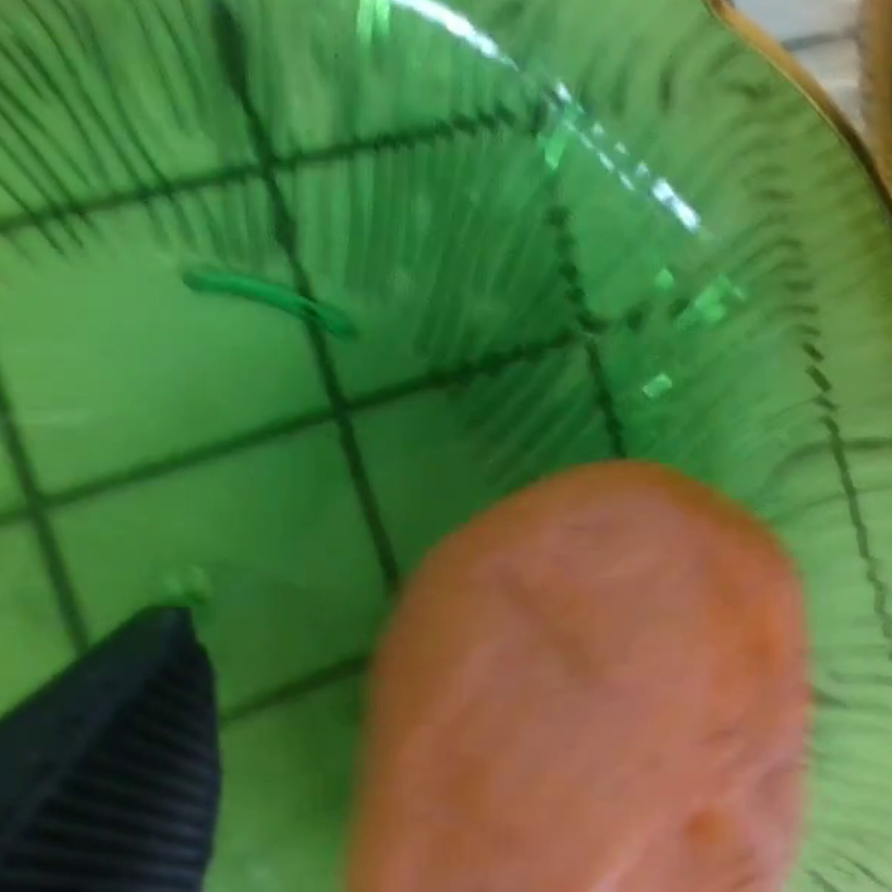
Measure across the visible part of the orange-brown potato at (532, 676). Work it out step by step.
Real span ~ 6.1 cm
Endpoints: (371, 676), (807, 676)
Span in the image = 807 - 371 = 436 px
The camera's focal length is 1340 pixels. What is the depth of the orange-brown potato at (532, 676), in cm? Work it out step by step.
Distance from the camera = focal length * real span / span in the image = 1340 * 6.1 / 436 = 18.7 cm
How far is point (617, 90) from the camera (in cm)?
22.3
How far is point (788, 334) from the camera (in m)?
0.234
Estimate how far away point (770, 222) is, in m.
0.229
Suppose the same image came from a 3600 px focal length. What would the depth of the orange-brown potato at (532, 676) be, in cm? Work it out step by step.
Distance from the camera = focal length * real span / span in the image = 3600 * 6.1 / 436 = 50.4 cm
